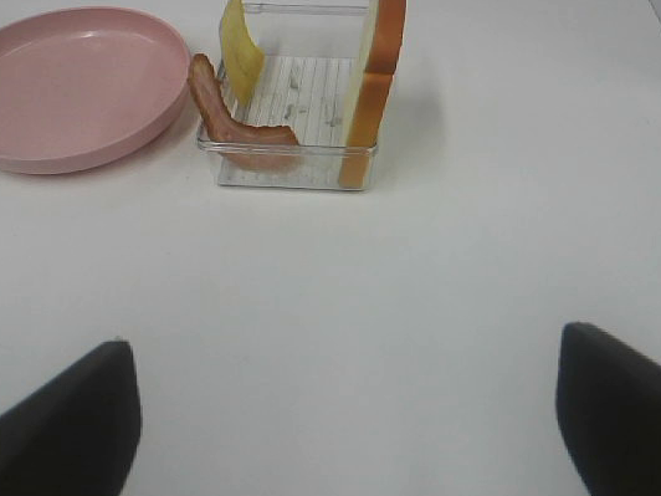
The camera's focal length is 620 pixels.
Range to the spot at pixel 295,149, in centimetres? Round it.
44cm
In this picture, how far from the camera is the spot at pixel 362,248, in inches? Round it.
17in
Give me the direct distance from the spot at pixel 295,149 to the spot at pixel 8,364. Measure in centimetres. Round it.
23cm
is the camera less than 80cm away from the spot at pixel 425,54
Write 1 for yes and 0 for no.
1
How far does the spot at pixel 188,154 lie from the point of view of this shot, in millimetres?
503mm
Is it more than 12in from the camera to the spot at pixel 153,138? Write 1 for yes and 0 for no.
1
